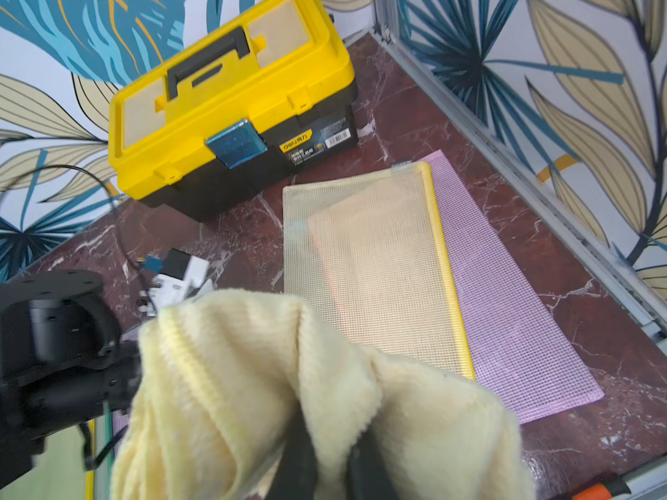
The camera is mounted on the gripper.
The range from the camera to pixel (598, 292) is 0.335 m.
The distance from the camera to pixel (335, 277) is 0.428 m.
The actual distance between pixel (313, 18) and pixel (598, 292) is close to 0.460 m.
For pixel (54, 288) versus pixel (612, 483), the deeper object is pixel (612, 483).
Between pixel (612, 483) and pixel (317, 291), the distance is 0.364 m.
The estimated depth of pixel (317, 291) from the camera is 0.430 m.
